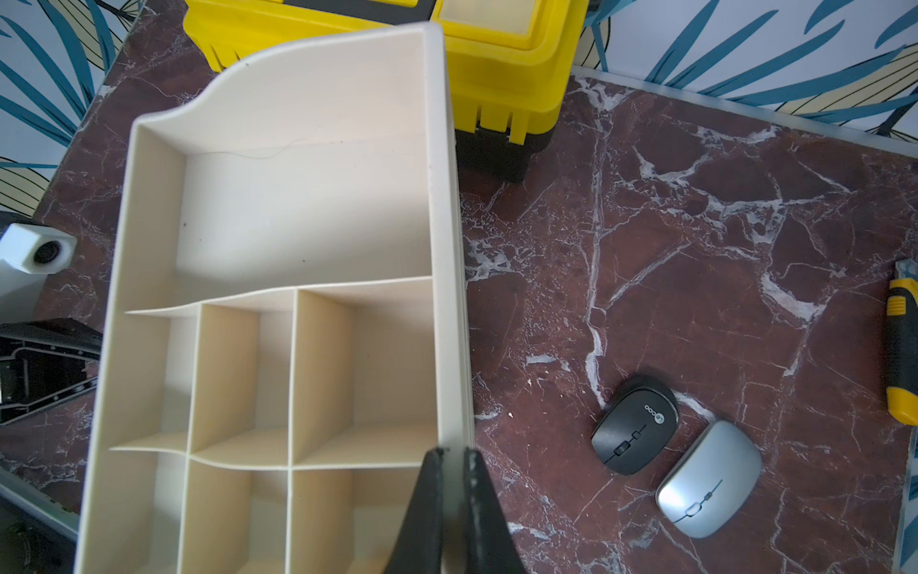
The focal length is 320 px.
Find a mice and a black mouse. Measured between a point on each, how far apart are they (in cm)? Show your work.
Mice: at (709, 483), depth ≈ 31.4 cm
Black mouse: at (636, 429), depth ≈ 32.5 cm
Offset in the image plane ≈ 8.0 cm
Depth offset = 32.5 - 31.4 = 1.1 cm
Distance = √(offset in the image plane² + depth offset²) = √(8.0² + 1.1²) = 8.1 cm
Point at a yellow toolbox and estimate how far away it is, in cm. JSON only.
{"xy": [511, 40], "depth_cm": 23.9}
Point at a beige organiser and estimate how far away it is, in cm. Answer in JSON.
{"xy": [320, 212], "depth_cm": 16.5}
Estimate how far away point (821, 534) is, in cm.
31.8
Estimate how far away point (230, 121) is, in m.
0.156
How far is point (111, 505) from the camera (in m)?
0.133
